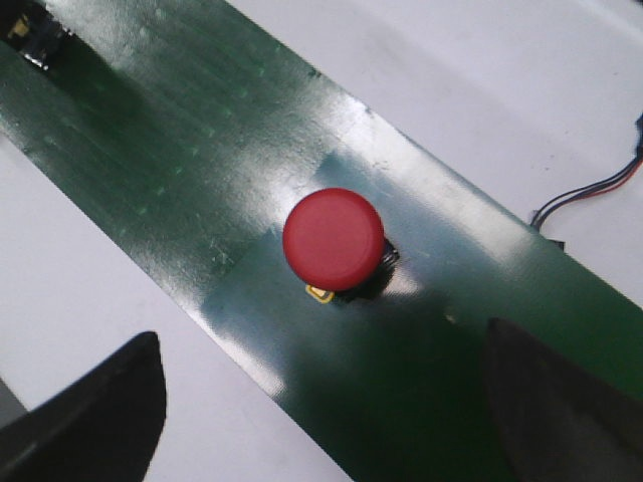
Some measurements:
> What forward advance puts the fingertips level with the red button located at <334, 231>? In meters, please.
0.056
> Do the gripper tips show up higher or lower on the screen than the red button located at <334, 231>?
lower
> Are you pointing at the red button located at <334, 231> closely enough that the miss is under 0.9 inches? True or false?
true
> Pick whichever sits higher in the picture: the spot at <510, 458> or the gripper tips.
the gripper tips
